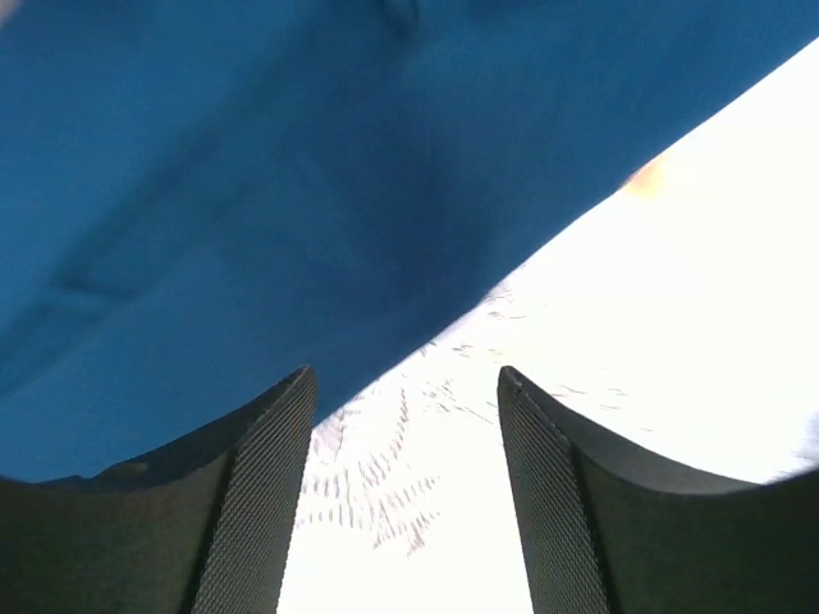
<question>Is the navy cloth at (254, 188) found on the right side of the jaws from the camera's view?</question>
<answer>nope</answer>
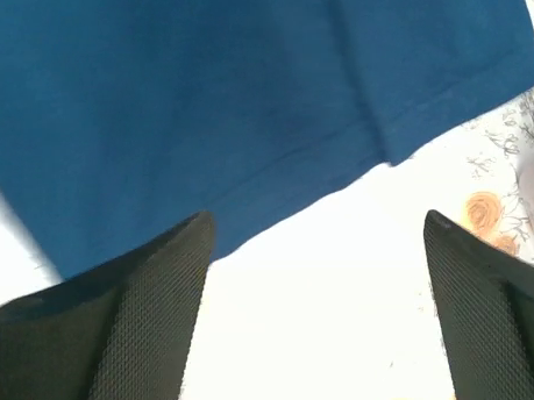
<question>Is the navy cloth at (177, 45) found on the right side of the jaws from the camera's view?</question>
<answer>nope</answer>
